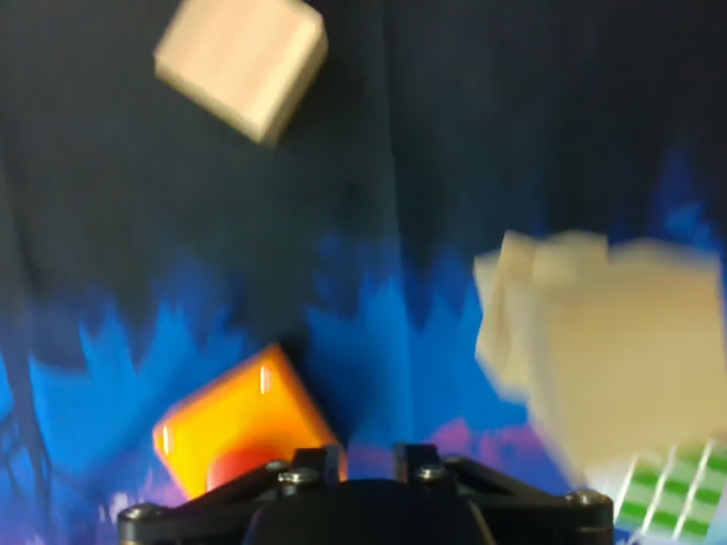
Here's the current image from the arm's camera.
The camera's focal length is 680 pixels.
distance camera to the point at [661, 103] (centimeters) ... 39.4
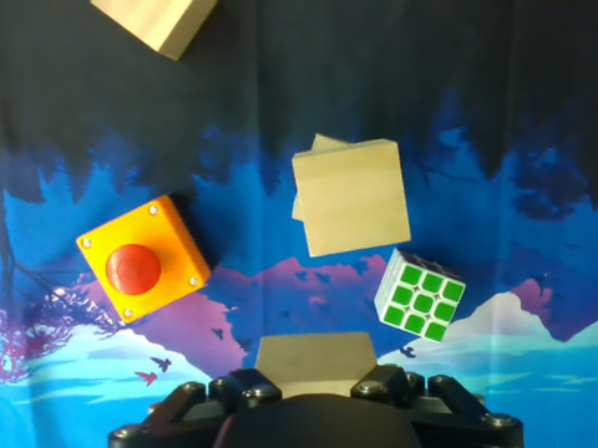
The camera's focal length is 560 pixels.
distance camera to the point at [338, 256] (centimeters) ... 50.8
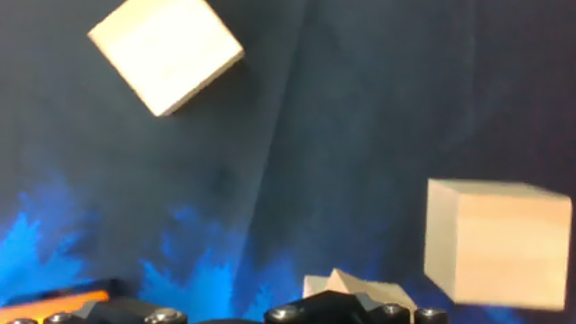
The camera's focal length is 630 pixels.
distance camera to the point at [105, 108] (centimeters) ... 39.3
